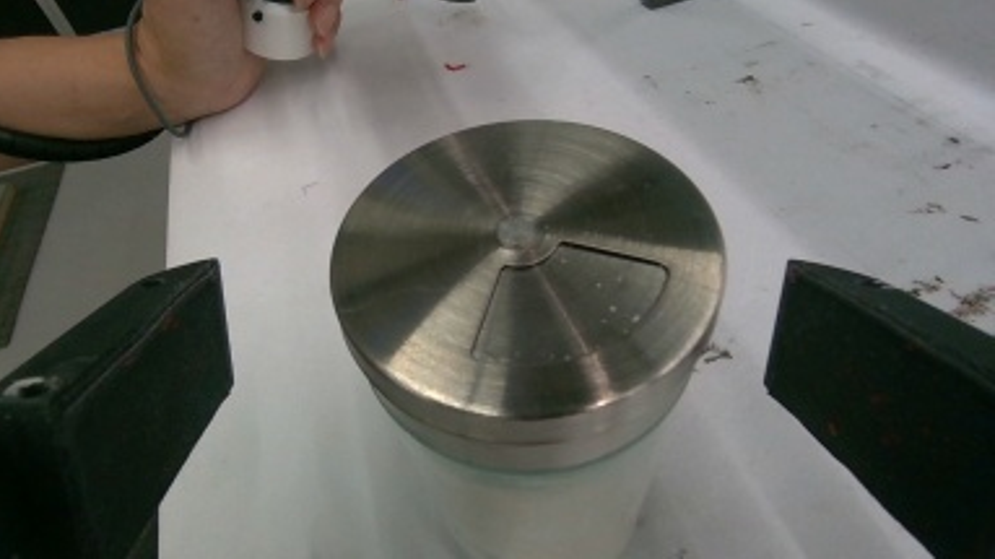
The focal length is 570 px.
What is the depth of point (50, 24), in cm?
151.8
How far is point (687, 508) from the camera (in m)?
0.140
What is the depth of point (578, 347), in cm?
6.0
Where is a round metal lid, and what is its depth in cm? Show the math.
Pixel: (526, 266)
Endpoints: (333, 296), (720, 296)
Size in pixels = 720 - 333 = 387 px
True size ≈ 4.5 cm
Depth = focal length * true size / size in pixels = 570 * 4.5 / 387 = 6.6 cm
